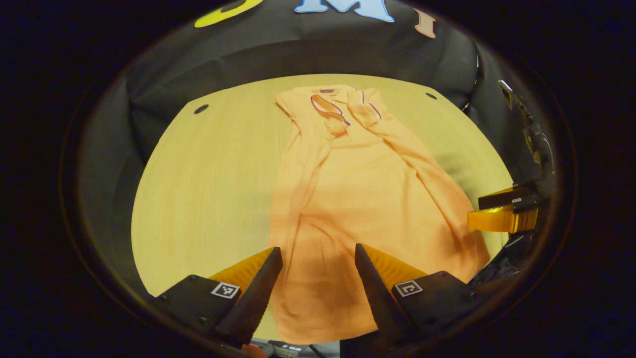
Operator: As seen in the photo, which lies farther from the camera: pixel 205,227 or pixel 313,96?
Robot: pixel 313,96
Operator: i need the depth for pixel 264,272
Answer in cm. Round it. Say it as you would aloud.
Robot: nine centimetres
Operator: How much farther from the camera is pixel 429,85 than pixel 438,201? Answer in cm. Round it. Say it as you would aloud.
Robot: thirty-four centimetres
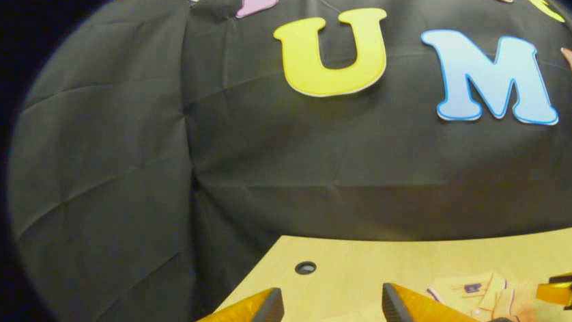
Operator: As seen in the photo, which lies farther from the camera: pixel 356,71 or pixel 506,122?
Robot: pixel 356,71
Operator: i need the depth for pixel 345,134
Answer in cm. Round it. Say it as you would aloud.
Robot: sixty-three centimetres
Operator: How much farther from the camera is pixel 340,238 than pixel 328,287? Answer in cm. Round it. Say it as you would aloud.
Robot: twenty-three centimetres
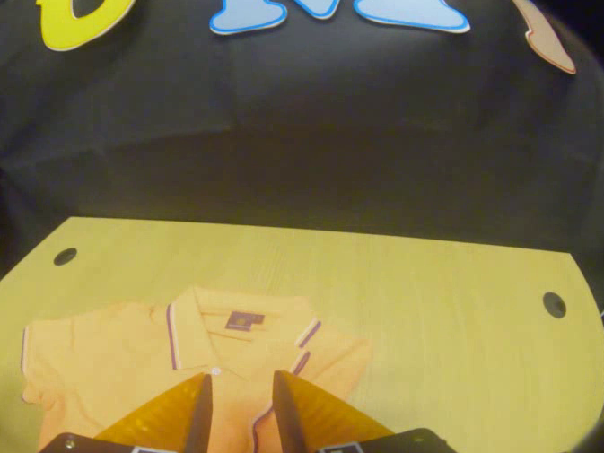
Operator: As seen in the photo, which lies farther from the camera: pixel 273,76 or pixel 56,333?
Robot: pixel 273,76
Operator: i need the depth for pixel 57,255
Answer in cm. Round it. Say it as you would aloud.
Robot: forty-four centimetres
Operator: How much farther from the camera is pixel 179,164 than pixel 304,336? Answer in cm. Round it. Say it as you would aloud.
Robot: eighteen centimetres
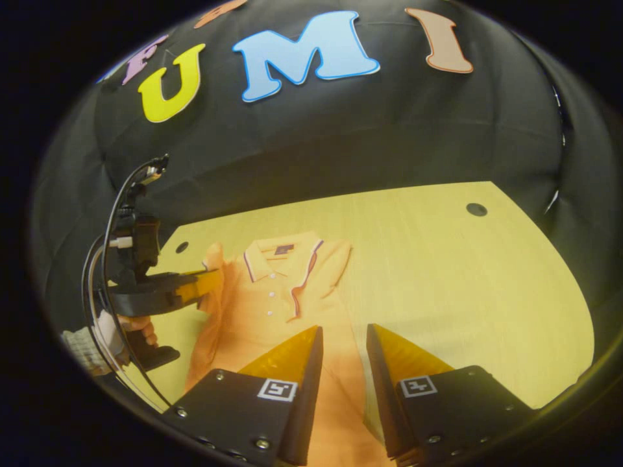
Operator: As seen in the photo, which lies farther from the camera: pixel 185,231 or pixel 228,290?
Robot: pixel 185,231
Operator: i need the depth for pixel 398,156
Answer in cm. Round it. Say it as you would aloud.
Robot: fifty-one centimetres
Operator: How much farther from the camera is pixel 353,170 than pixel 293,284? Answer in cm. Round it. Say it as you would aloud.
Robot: twenty centimetres
